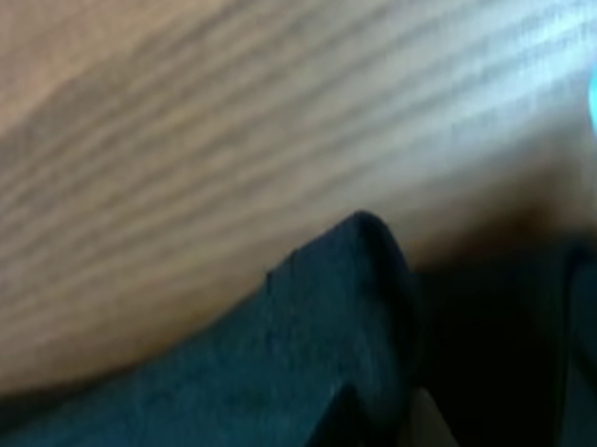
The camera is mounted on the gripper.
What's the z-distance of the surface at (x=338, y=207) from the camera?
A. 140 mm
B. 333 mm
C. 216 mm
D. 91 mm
C

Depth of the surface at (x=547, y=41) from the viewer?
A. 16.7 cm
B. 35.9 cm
A

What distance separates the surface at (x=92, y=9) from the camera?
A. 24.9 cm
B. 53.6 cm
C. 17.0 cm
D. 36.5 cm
A

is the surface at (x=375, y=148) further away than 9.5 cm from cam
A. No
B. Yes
B

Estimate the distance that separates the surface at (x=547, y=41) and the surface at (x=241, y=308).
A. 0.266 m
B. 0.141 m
B

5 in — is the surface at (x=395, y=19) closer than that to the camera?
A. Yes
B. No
B

